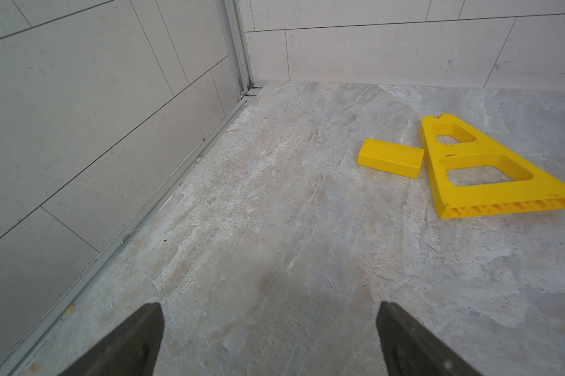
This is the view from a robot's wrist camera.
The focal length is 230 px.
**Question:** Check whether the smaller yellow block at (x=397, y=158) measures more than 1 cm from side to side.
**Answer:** Yes.

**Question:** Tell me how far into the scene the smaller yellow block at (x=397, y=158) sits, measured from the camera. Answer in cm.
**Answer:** 23.5 cm.

